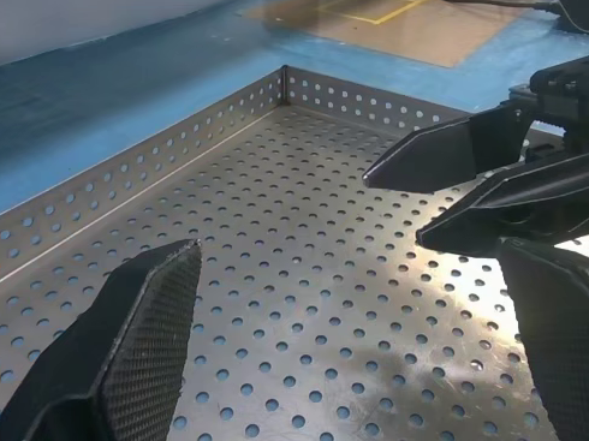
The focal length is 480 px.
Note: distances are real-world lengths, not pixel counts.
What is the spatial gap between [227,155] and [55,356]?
1.129 feet

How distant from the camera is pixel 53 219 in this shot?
0.989 feet

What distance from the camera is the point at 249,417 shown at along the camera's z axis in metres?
0.213

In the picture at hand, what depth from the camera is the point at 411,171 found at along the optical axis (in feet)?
0.696

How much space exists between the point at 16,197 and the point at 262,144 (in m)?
0.195

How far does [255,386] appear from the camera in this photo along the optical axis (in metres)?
0.226

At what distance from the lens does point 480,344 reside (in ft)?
0.806

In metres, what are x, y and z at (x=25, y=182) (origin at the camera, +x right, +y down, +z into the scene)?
(-0.206, -0.029, 0.359)

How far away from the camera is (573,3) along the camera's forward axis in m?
0.172

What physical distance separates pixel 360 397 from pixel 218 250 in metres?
0.131

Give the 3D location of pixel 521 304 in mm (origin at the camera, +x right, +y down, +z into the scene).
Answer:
(46, 17, 95)

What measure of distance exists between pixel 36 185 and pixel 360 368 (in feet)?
0.905

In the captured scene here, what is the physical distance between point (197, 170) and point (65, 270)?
132 millimetres

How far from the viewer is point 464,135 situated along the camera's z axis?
0.204 metres

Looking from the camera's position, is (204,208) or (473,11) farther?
(473,11)

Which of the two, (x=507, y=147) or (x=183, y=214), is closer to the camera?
(x=507, y=147)

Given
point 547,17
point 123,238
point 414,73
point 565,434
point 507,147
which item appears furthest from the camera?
point 547,17

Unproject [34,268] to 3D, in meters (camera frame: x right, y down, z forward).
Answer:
(-0.159, 0.030, 0.288)

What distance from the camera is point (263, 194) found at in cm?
35.4

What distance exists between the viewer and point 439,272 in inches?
11.33

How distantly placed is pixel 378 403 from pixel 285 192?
0.180m

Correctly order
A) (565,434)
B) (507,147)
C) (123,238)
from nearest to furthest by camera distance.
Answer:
(565,434) → (507,147) → (123,238)

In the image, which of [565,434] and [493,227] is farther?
[493,227]
